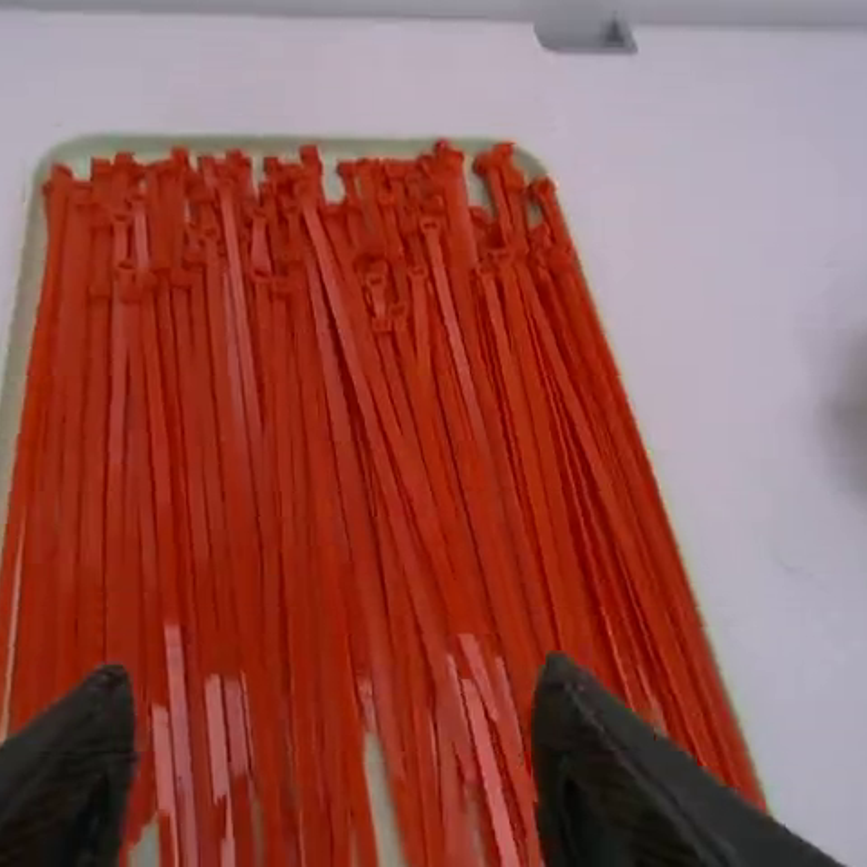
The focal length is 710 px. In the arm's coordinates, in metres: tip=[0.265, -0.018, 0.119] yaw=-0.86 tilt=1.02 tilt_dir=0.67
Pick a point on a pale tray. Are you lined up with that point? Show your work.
Pale tray: at (13, 427)
Going straight down, the gripper lands at: (301, 804)
Offset right in the image ≈ -0.117 m
Offset up in the image ≈ 0.132 m
Image right, in the arm's axes = (cos(yaw), sin(yaw)) = (cos(-0.86), sin(-0.86)) = (0.652, -0.758)
Image up, in the arm's axes = (-sin(yaw), cos(yaw)) = (0.758, 0.652)
Move = offset right × image right + offset up × image up = -0.117 × (0.652, -0.758) + 0.132 × (0.758, 0.652) = (0.024, 0.175) m
Target = tip + move = (0.265, -0.018) + (0.024, 0.175) = (0.289, 0.157) m
Length of the move = √(0.024² + 0.175²) = 0.177 m
Lined up (within 0.02 m)? 0.177 ≥ 0.02, so no
